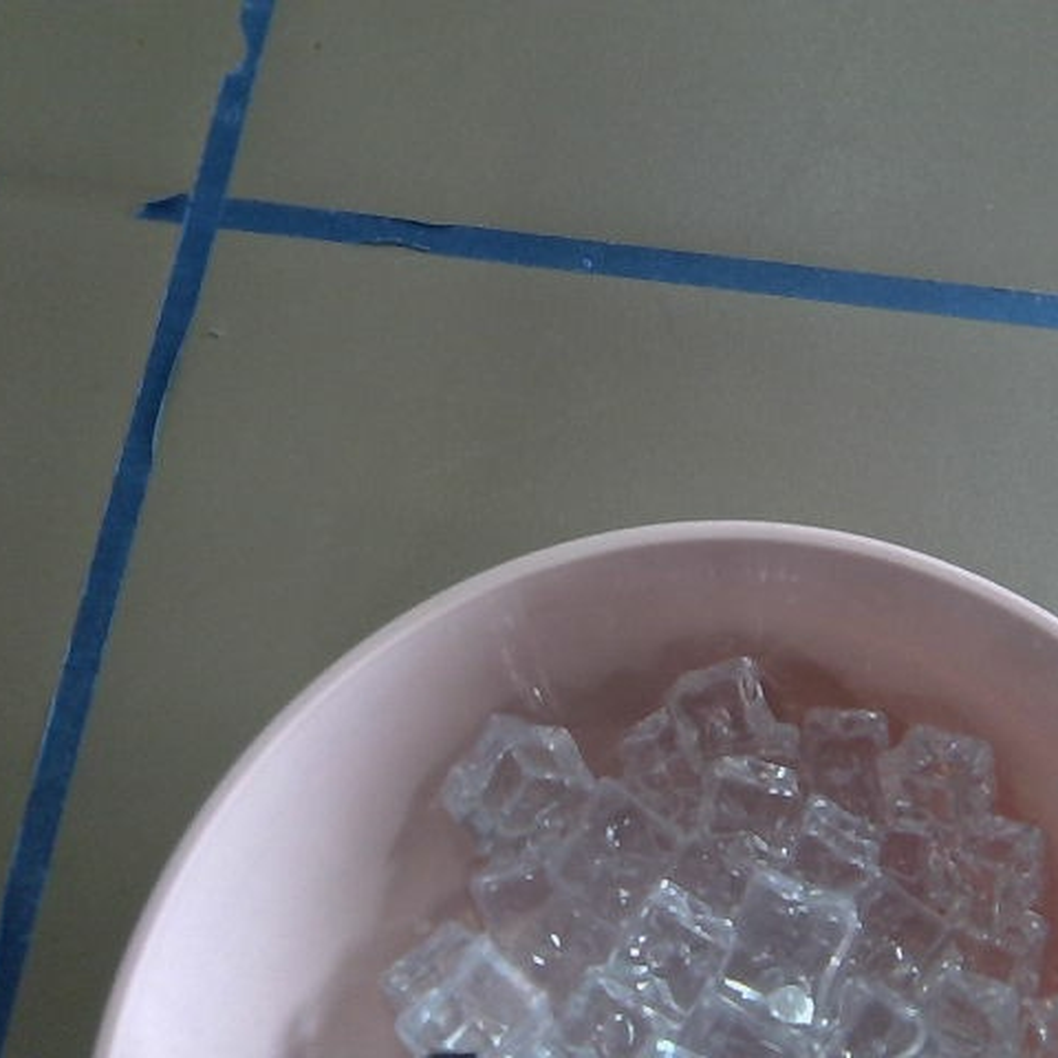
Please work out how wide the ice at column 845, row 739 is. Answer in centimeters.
1.7
